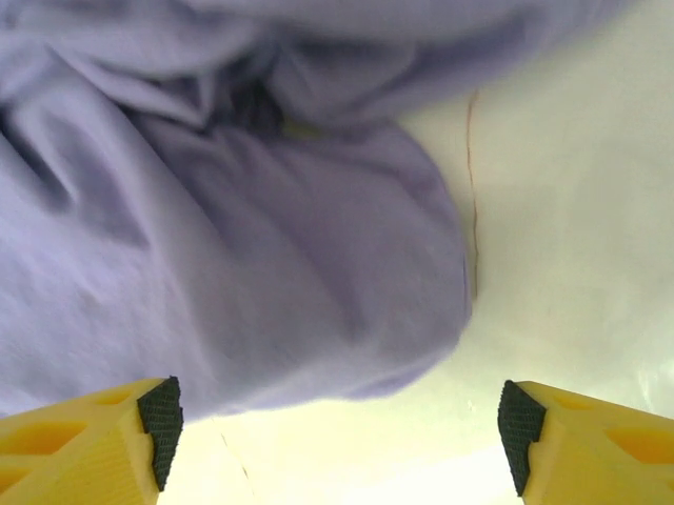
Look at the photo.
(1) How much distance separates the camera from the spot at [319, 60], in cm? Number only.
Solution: 12.2
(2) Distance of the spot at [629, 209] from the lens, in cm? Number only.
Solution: 11.8
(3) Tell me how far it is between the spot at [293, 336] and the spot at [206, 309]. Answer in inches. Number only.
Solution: 1.0
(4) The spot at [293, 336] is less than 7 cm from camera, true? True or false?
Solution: false
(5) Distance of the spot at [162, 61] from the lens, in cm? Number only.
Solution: 10.3
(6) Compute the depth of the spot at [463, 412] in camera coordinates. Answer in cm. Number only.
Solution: 13.9
